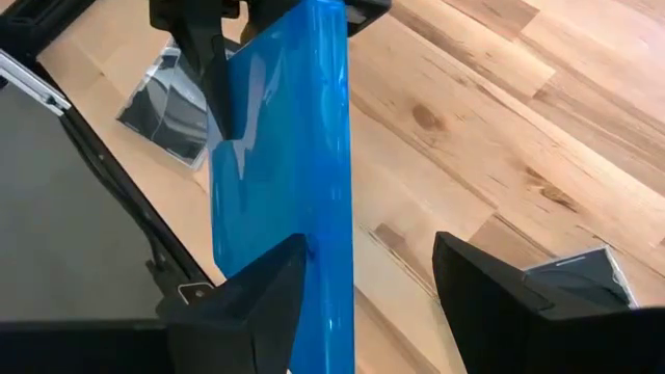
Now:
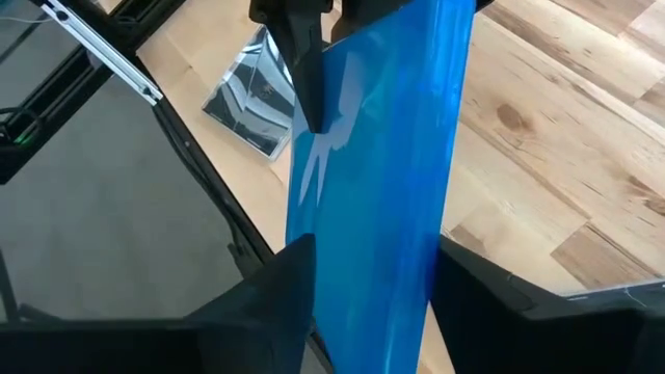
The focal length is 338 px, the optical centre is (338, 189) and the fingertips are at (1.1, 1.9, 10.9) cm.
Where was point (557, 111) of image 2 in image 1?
[465, 110]
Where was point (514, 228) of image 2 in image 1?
[433, 222]
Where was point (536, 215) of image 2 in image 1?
[451, 208]
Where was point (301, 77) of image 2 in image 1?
[209, 86]
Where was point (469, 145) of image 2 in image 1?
[388, 147]
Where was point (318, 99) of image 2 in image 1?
[226, 106]
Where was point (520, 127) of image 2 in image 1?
[433, 126]
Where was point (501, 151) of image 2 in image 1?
[417, 150]
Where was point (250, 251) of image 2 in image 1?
[174, 266]
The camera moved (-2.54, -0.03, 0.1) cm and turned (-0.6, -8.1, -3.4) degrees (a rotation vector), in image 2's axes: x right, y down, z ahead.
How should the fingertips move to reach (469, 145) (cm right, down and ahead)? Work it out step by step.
In image 1: (388, 147)
Lens distortion: small
Corrected for the turn = (388, 147) rotated by (0.6, 8.1, 3.4) degrees = (441, 147)
Disparity in x = 441 − 469 = -28 px
Pixels from centre = 441 − 338 = 103 px
Depth = (focal length × move right − pixels from centre × move ahead) / disparity = (338 × (-2.54) − 103 × 0.1) / (-28) = (-858.52 − 10.3) / (-28) = -868.82 / (-28) = 31.0 cm
Right of the camera = (x − centre x) × depth / focal length = (469 − 338) × 31.0 / 338 = 12.0 cm
Down from the camera = (y − centre y) × depth / focal length = (145 − 189) × 31.0 / 338 = -4.0 cm
Offset = (right, down, depth) − fingertips = (12.0, -4.0, 31.0) − (1.1, 1.9, 10.9) = (10.9, -5.9, 20.1) cm
Between the fingers? no
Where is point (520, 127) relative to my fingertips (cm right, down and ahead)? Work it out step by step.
In image 1: (433, 126)
Lens distortion: small
Corrected for the turn = (433, 126) rotated by (0.6, 8.1, 3.4) degrees = (491, 126)
Disparity in x = 491 − 520 = -29 px
Pixels from centre = 491 − 338 = 153 px
Depth = (focal length × move right − pixels from centre × move ahead) / disparity = (338 × (-2.54) − 153 × 0.1) / (-29) = (-858.52 − 15.3) / (-29) = -873.82 / (-29) = 30.1 cm
Right of the camera = (x − centre x) × depth / focal length = (520 − 338) × 30.1 / 338 = 16.2 cm
Down from the camera = (y − centre y) × depth / focal length = (127 − 189) × 30.1 / 338 = -5.5 cm
Offset = (right, down, depth) − fingertips = (16.2, -5.5, 30.1) − (1.1, 1.9, 10.9) = (15.1, -7.4, 19.2) cm
Between the fingers? no
